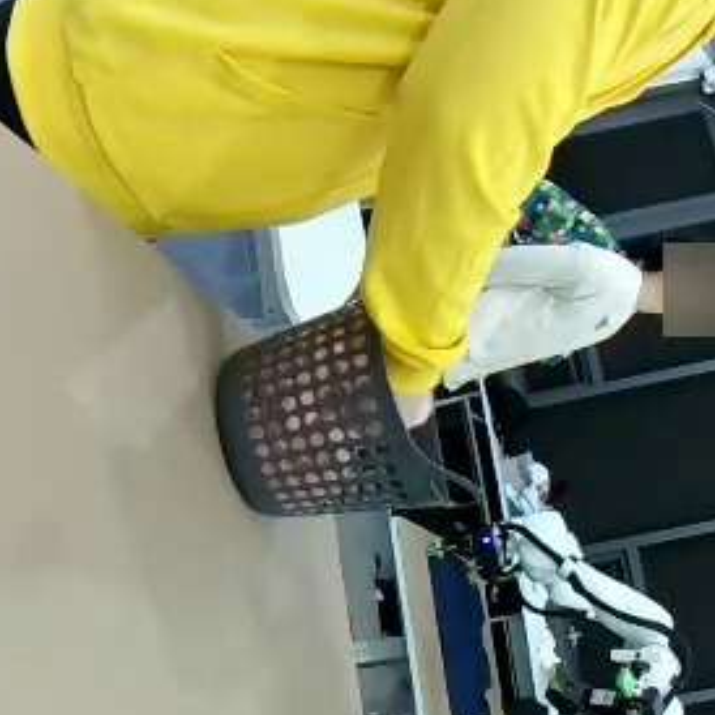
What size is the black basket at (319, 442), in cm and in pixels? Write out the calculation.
Real span ≈ 19.2 cm
Opposite edges: (281, 334), (351, 509)
Apparent span = √((351 − 281)² + (509 − 334)²) = 188 px
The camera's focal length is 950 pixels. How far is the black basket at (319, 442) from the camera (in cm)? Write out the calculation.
Distance = focal length × real span / apparent span = 950 × 19.2 / 188 = 97.0 cm
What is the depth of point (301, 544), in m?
1.143
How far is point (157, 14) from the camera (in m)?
0.718
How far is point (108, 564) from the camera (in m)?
0.710
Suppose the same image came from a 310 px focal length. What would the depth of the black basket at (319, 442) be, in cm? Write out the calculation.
Distance = focal length × real span / apparent span = 310 × 19.2 / 188 = 31.7 cm
